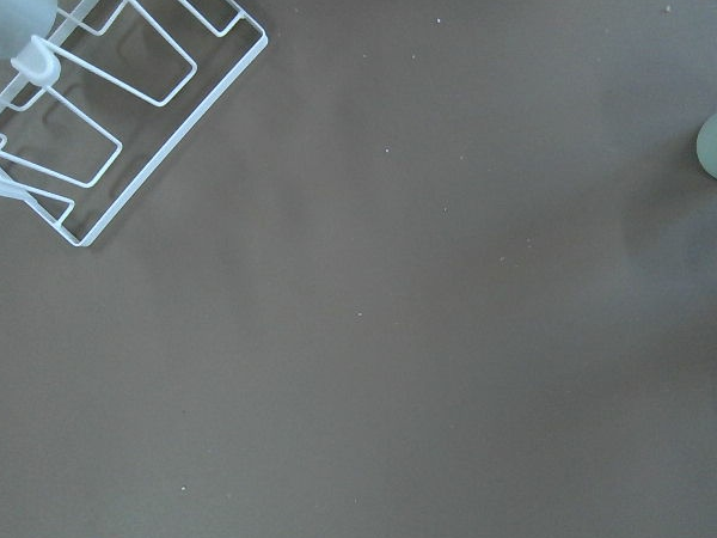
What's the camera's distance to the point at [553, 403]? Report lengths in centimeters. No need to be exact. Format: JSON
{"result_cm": 45}

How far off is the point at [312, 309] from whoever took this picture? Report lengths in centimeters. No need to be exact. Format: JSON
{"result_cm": 45}

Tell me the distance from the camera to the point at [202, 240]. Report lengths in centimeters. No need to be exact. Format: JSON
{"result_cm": 45}

